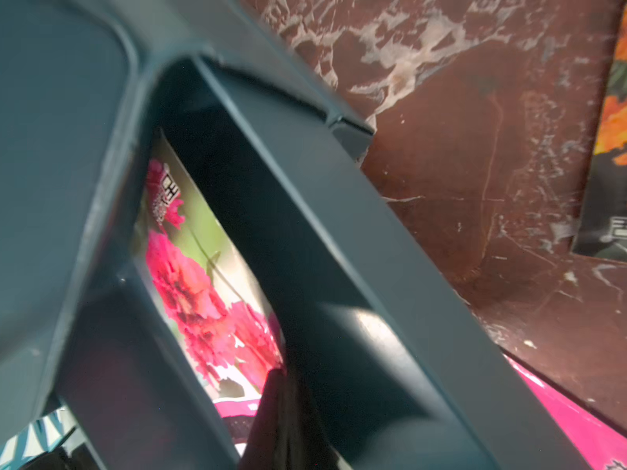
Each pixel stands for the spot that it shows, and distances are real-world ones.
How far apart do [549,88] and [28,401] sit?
0.871ft

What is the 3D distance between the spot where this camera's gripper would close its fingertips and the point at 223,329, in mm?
34

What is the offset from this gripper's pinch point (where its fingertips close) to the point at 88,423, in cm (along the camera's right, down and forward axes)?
(-11.3, 4.7, 3.7)

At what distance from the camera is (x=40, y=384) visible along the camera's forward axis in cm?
9.4

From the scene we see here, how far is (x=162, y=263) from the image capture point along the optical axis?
11.7 centimetres

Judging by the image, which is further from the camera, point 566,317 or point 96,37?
point 566,317

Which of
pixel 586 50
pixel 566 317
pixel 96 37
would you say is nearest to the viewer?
pixel 96 37

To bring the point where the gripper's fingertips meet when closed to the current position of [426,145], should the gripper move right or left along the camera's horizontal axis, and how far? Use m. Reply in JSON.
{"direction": "right", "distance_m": 0.075}

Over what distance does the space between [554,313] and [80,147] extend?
0.682ft

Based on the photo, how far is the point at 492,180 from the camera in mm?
153

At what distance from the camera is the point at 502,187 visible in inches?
6.00

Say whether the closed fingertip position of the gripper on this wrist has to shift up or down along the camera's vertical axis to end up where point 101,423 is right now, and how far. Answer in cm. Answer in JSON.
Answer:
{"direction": "down", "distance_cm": 5.0}

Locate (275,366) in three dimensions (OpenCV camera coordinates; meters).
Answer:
(-0.015, 0.048, 0.102)

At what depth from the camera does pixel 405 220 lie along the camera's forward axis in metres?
0.18

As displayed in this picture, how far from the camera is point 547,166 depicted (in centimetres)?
14.3

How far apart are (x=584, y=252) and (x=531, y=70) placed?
85mm

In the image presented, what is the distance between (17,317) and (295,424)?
0.07m

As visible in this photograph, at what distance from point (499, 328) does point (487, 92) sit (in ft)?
0.40

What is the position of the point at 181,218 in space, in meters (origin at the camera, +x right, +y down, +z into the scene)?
(-0.053, -0.006, 0.101)

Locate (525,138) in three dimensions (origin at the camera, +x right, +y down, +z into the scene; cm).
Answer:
(10.5, -4.5, 14.4)

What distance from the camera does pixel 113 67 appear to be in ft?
0.12

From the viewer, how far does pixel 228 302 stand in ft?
0.34

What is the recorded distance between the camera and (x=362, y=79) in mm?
169

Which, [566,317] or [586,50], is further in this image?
[566,317]

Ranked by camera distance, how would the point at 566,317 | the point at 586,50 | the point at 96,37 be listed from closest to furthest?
the point at 96,37, the point at 586,50, the point at 566,317

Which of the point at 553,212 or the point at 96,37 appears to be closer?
the point at 96,37

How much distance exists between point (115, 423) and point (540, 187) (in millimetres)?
259
